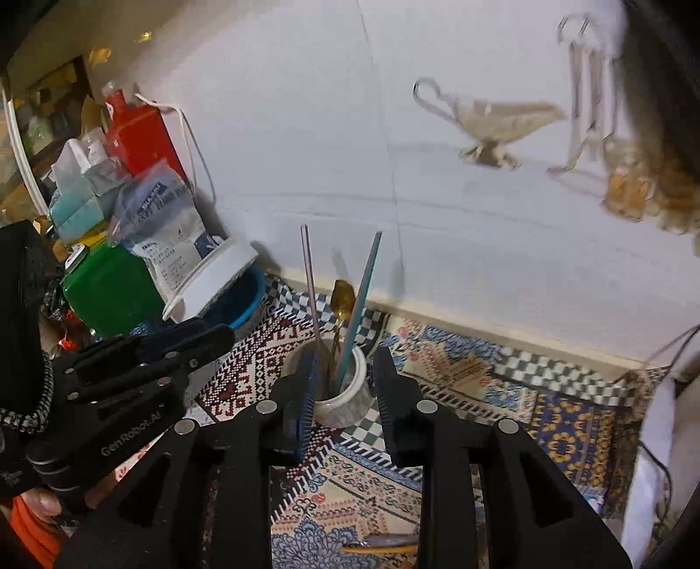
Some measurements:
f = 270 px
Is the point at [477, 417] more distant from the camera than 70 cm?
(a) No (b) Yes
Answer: a
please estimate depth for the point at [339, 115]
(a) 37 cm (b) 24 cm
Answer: b
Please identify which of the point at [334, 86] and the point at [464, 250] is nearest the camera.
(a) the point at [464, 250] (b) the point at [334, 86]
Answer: b
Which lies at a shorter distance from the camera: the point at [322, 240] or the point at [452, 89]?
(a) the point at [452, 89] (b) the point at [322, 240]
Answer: a
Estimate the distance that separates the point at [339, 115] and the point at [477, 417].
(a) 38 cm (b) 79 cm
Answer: a
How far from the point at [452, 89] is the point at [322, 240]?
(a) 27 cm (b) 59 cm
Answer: a
